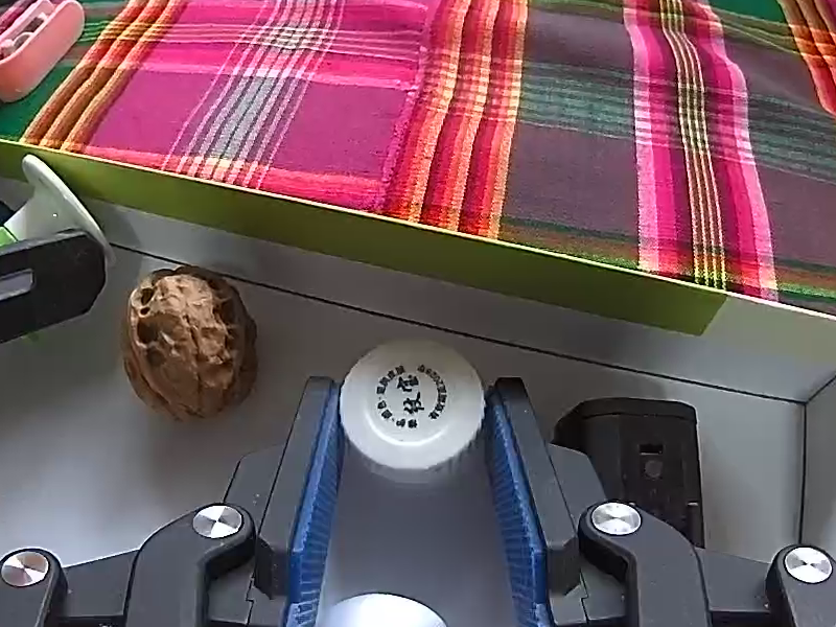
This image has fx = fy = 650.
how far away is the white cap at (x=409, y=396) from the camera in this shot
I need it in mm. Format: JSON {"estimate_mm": 115}
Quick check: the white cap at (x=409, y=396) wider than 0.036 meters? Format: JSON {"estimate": false}
